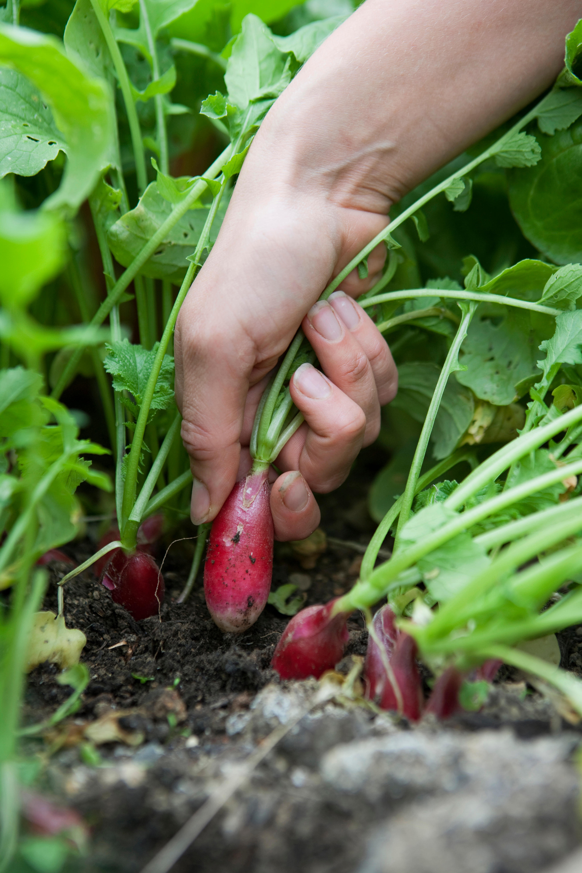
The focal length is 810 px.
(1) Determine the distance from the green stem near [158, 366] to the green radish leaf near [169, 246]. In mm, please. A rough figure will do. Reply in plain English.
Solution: Approximately 50 mm.
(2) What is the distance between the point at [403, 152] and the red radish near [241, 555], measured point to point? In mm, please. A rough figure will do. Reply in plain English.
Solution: About 142 mm, straight-line.
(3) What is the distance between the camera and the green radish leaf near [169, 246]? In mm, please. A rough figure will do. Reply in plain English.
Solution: About 275 mm.
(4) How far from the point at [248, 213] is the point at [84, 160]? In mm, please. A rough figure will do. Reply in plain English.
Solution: Just about 70 mm.
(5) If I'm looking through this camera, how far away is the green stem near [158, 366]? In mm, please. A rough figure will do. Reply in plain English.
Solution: Somewhere near 249 mm.
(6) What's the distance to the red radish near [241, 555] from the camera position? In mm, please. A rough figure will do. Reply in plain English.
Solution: Looks like 256 mm.
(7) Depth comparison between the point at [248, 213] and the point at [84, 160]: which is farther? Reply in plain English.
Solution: The point at [248, 213], I'd say.
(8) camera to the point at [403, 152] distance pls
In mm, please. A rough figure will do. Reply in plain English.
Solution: Roughly 268 mm.
